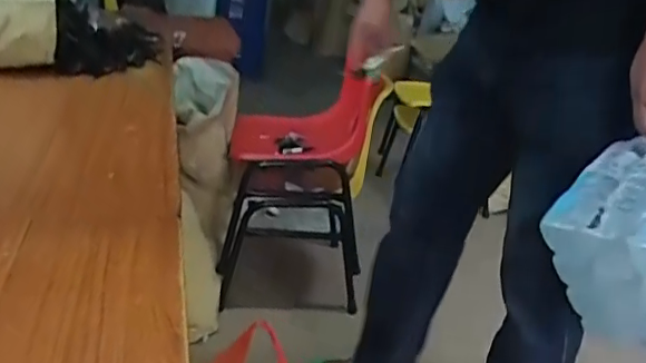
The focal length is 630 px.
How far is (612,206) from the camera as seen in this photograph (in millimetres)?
729

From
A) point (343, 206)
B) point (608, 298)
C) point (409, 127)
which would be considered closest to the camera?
point (608, 298)

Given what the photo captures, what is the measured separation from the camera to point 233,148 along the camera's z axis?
1549mm

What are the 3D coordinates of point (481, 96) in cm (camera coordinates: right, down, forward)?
(19.2, -10.3, 76.6)

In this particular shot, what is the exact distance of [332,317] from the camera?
1542mm

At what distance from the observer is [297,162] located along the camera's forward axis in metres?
1.506

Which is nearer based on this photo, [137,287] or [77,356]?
[77,356]

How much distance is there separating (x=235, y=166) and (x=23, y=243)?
0.899m

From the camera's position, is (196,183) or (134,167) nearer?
(134,167)

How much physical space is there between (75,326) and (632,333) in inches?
25.78

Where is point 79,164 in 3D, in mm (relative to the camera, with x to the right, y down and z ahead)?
(-326, -23, 847)

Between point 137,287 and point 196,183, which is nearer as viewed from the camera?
point 137,287

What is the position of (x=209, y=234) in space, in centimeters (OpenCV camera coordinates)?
(-28.5, 13.3, 159.4)

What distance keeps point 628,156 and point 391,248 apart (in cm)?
56.1

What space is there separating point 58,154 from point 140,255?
0.328 meters

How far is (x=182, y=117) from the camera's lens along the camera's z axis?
1402mm

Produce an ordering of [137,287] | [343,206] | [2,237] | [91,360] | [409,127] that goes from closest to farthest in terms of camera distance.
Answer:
[91,360] → [137,287] → [2,237] → [343,206] → [409,127]

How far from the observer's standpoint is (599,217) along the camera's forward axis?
2.394 ft

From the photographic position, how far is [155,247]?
636 mm

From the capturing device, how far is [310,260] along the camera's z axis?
6.376 feet

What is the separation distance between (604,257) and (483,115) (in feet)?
0.773

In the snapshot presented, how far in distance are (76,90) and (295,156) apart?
55.2 cm

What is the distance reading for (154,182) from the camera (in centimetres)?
78.9
